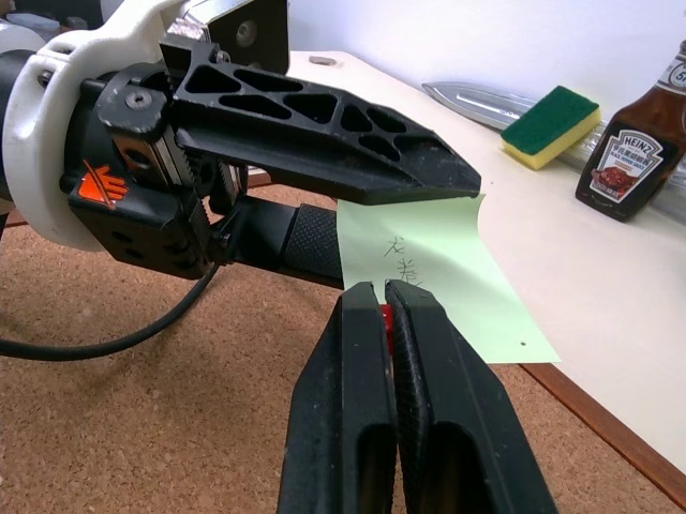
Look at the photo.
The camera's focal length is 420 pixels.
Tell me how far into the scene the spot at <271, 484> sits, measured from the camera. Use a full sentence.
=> Relative to the camera, the spot at <271, 484> sits at a depth of 16.8 centimeters.
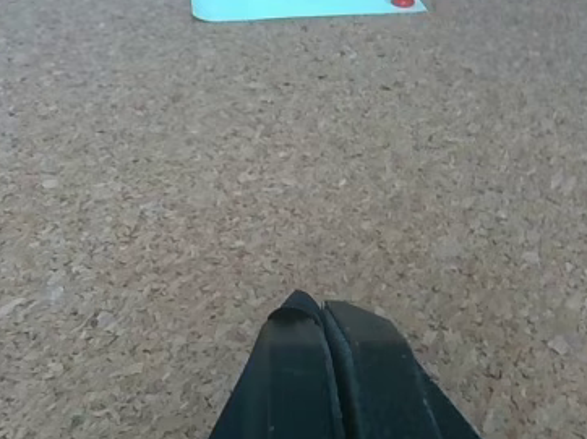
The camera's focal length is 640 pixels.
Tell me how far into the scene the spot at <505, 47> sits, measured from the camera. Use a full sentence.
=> Relative to the camera, the spot at <505, 47> sits at a depth of 19.6 centimeters.
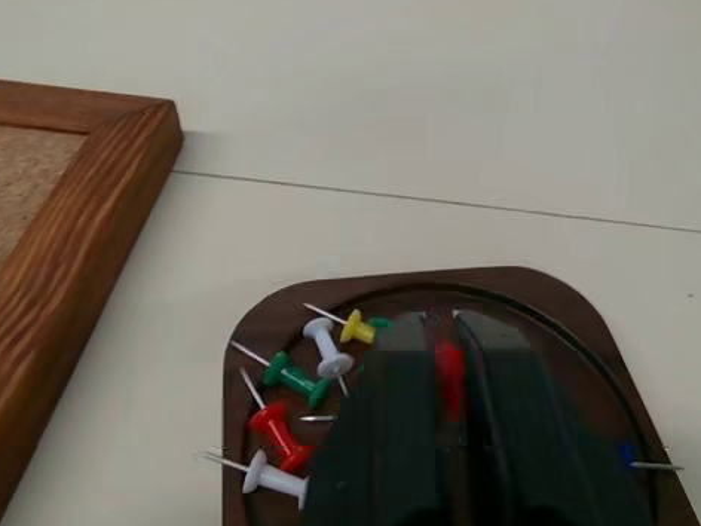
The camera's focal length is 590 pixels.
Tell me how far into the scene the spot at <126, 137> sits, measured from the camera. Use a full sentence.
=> Relative to the camera, the spot at <126, 137> sits at a depth of 17.5 centimeters.
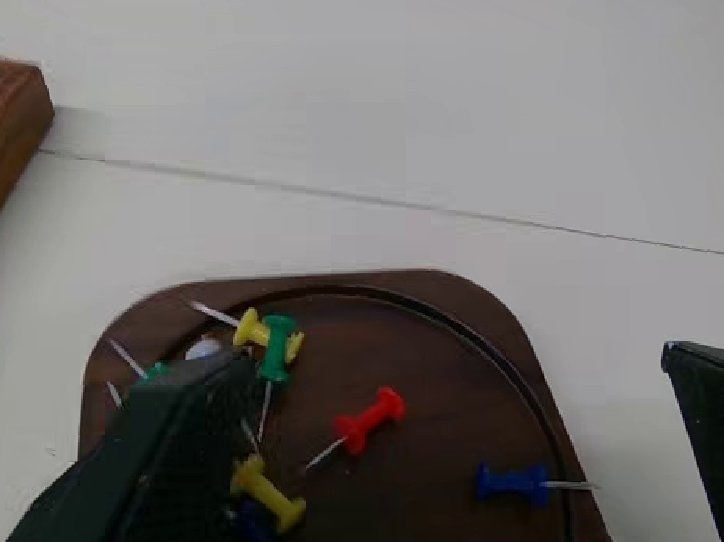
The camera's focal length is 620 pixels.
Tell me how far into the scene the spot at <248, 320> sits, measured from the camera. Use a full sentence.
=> Relative to the camera, the spot at <248, 320> sits at a depth of 13.2 centimeters.
